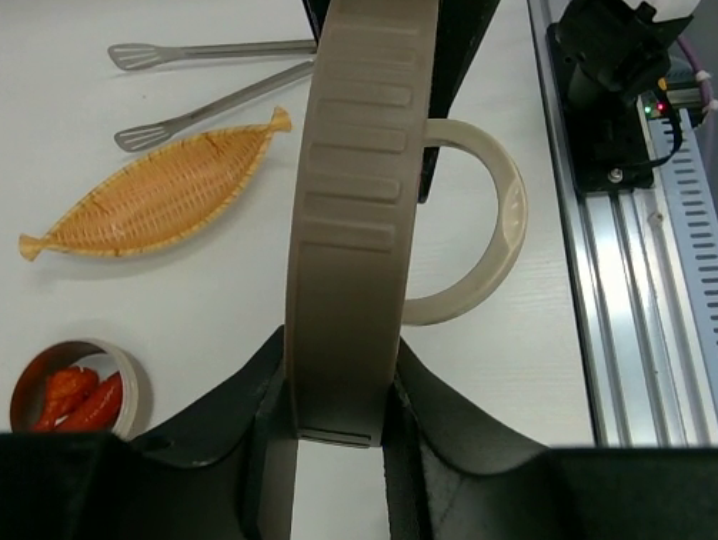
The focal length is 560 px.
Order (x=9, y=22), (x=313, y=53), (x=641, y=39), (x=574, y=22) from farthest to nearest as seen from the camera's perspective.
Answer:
(x=9, y=22) → (x=313, y=53) → (x=574, y=22) → (x=641, y=39)

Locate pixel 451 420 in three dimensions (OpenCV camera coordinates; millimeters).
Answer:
(14, 23, 84)

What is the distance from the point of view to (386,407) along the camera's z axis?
4.25 inches

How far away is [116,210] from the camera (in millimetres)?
568

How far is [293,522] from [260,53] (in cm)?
49.0

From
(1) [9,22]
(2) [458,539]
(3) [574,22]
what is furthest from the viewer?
(1) [9,22]

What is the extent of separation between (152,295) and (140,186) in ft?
0.385

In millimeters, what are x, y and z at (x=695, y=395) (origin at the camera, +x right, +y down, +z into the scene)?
(279, 103, 471)

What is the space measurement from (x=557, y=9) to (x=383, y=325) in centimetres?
62.5

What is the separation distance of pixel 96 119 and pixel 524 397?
21.55 inches

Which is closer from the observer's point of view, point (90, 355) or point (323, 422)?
point (323, 422)

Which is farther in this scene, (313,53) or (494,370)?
(313,53)

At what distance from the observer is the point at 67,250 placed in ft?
1.729

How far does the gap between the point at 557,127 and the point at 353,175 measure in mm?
525

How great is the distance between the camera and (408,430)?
0.082m

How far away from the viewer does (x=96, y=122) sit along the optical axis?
62.6cm

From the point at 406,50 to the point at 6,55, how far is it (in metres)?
0.768

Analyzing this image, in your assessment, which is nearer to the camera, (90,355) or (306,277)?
(306,277)

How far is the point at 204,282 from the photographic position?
1.801ft

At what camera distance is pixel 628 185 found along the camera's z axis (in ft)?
1.728

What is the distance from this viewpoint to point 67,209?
23.34 inches

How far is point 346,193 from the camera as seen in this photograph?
9.2 centimetres

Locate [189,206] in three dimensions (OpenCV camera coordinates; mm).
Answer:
(-176, -66, 569)
